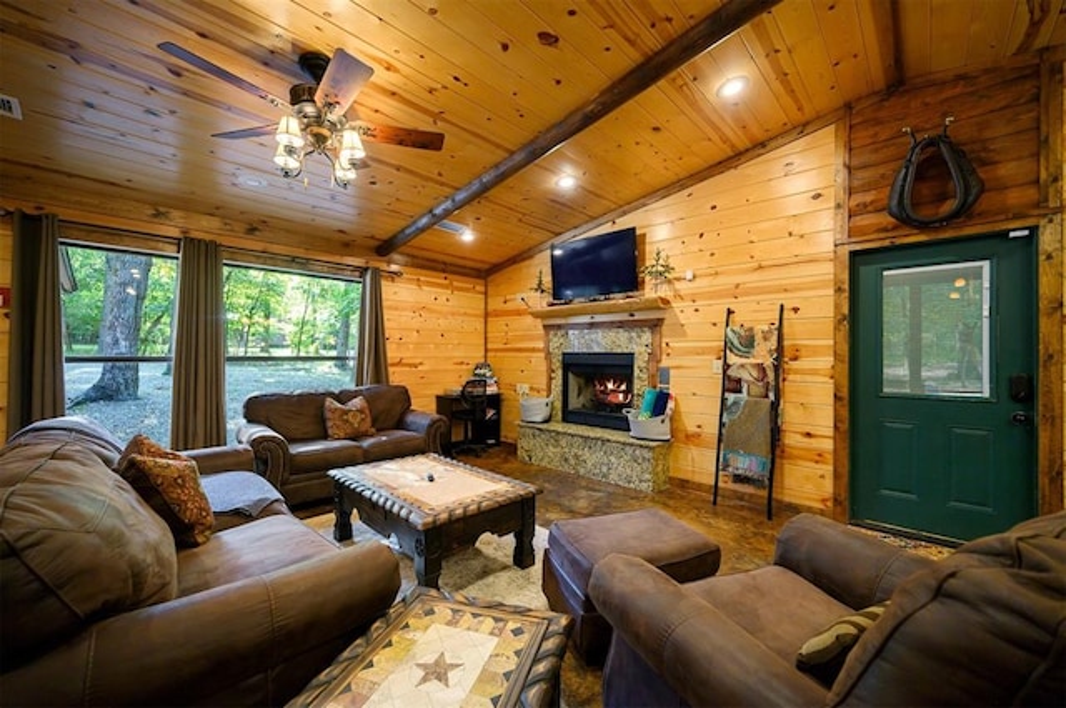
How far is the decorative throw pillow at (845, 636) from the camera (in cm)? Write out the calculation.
Opposite edges: (885, 601), (825, 685)
True span ≈ 21.0 cm
Span in pixels = √((885 - 825)² + (685 - 601)²) = 103 px
Focal length ≈ 440 px
Distance from the camera = focal length × true span / span in pixels = 440 × 21.0 / 103 = 89.7 cm
